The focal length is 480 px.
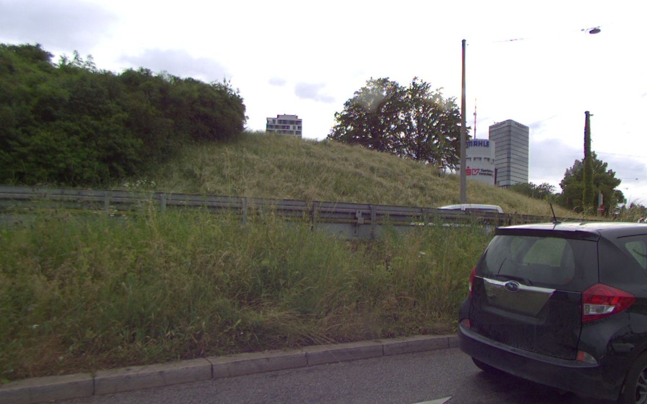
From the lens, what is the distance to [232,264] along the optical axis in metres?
6.04

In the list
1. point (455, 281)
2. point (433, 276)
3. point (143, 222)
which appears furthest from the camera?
point (433, 276)

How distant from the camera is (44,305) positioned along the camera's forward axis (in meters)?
4.86

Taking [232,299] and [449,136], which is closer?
[232,299]

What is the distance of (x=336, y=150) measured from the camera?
123 ft

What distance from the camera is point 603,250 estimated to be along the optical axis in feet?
12.2

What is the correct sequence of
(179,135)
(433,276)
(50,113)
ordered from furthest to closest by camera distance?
(179,135) > (50,113) > (433,276)

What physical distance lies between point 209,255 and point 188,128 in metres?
26.5

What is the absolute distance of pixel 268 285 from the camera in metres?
6.15

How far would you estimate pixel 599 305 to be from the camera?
344cm

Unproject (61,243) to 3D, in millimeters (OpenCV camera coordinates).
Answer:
(-3030, 464, 5580)

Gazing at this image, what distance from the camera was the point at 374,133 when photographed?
2053 inches

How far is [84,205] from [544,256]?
6.12 metres

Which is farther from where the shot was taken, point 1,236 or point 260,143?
point 260,143

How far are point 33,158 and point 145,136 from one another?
6130mm

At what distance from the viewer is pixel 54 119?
69.5 ft

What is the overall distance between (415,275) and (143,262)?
3.68 metres

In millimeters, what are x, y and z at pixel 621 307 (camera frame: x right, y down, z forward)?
(2253, 766, 3523)

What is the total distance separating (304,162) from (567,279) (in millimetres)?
27868

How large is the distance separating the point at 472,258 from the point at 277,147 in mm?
30274

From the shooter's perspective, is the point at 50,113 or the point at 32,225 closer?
the point at 32,225

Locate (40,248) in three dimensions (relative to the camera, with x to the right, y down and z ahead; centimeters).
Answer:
(-323, 52, 550)

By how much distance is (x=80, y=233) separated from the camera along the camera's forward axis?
229 inches
